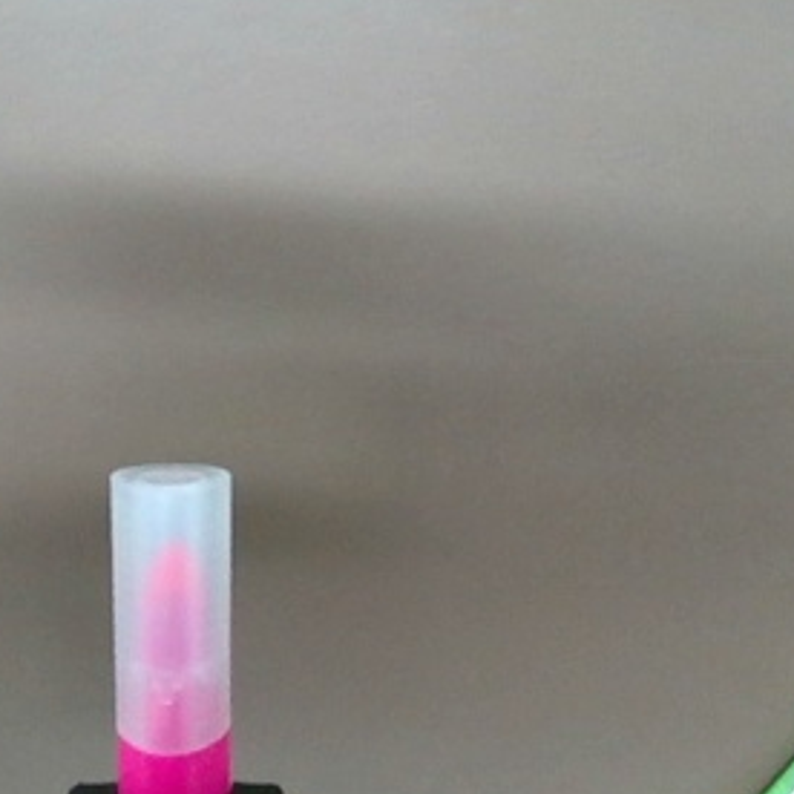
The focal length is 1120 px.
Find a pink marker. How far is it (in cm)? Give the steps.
Location: (171, 510)
Endpoints: (118, 787), (228, 786)
Size in the image = √((228 − 118)² + (787 − 786)²) = 110 px
Real size ≈ 1.4 cm
Depth = focal length × real size / size in the image = 1120 × 1.4 / 110 = 14.3 cm
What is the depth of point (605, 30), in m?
0.338
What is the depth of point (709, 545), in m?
0.396
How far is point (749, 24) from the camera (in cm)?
33.8
